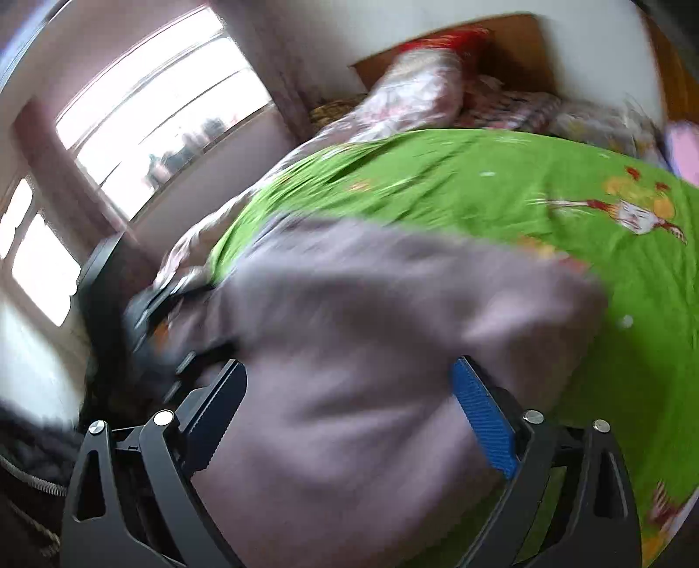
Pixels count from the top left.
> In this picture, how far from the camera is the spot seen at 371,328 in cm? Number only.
14.0
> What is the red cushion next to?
The red cushion is next to the brown headboard.
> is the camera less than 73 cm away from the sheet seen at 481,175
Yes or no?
yes
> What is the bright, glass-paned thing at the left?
a window
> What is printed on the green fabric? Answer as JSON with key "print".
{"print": "cartoon figures"}
